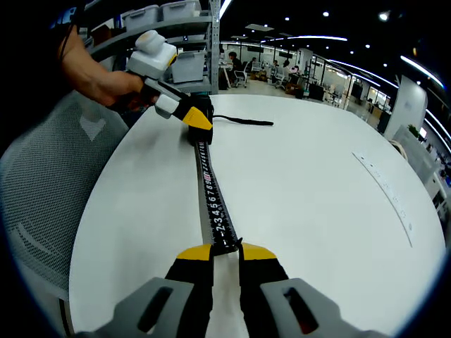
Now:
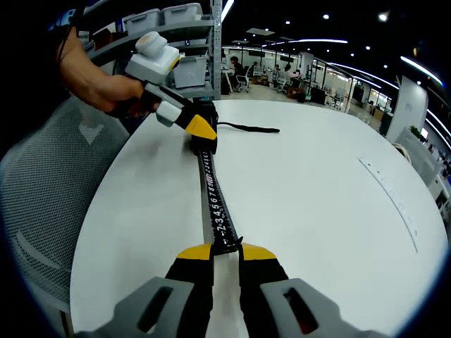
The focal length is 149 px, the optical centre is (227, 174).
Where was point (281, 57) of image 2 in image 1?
[280, 53]
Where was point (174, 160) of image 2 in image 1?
[171, 150]
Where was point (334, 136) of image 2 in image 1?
[328, 130]
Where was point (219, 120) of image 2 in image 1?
[215, 113]
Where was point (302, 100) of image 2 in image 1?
[300, 96]
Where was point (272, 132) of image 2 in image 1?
[266, 125]
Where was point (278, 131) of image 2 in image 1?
[272, 124]
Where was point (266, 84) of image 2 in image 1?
[264, 80]
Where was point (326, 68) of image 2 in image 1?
[325, 65]
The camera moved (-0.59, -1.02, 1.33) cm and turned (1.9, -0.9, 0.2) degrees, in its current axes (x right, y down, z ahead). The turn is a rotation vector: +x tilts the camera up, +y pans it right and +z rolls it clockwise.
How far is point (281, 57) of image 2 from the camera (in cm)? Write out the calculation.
Same point in image 1: (280, 53)
Lens distortion: too large to triangulate
Estimated depth ≈ 451.2 cm
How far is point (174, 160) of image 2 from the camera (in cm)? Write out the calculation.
Same point in image 1: (171, 150)
Lens distortion: small
Corrected for the turn = (171, 150) rotated by (-1.9, 0.9, -0.2) degrees = (174, 155)
Shift in y = 155 − 160 = -5 px, too small to triangulate
Estimated depth ≈ 25.3 cm
